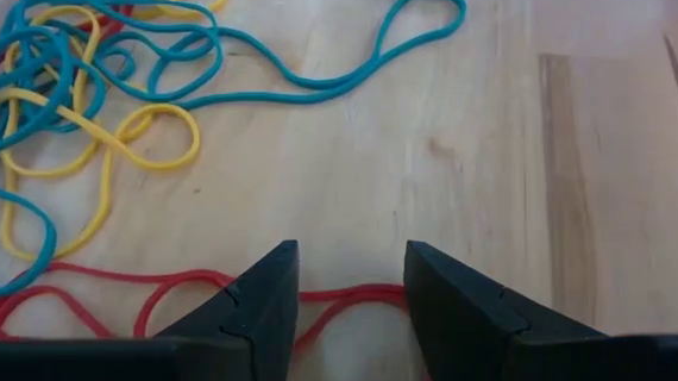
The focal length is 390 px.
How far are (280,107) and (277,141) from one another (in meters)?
0.015

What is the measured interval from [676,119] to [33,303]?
21.3cm

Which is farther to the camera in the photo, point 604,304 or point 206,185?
point 206,185

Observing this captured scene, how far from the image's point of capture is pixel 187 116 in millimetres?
142

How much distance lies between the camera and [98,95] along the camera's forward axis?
14.1 cm

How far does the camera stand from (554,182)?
0.123 m

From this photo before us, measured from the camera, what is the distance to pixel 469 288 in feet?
0.256

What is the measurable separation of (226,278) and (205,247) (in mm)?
13

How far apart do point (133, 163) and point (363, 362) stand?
103mm

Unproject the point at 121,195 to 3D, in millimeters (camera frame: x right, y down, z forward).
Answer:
(-75, 2, 130)

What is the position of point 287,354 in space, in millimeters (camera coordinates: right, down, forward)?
(-12, 37, 88)

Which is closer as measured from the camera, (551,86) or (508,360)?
(508,360)

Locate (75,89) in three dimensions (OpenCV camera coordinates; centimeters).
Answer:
(-10.1, -3.9, 14.3)

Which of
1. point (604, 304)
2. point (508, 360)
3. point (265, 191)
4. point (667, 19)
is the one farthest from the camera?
point (667, 19)

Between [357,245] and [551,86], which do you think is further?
[551,86]

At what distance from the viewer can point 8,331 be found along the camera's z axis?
11.0 centimetres

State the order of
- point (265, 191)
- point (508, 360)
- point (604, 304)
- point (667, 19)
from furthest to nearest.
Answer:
point (667, 19), point (265, 191), point (604, 304), point (508, 360)

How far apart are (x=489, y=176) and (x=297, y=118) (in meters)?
0.068

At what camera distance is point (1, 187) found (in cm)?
13.4

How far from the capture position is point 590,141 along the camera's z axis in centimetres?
12.9

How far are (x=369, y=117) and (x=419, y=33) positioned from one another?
46mm

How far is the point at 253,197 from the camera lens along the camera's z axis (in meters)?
0.127

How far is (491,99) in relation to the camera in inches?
5.51
